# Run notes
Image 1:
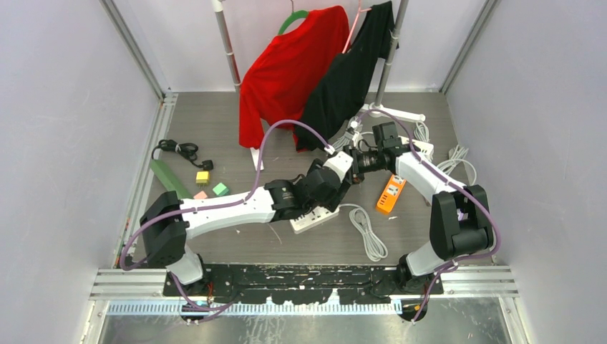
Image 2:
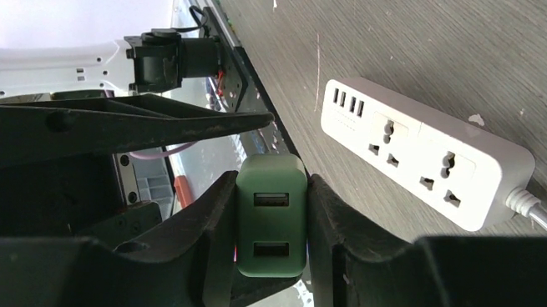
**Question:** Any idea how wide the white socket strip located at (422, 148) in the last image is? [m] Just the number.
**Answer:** 0.056

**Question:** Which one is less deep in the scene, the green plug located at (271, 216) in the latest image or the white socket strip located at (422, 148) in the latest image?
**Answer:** green plug

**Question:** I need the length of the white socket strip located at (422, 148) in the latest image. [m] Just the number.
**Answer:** 0.166

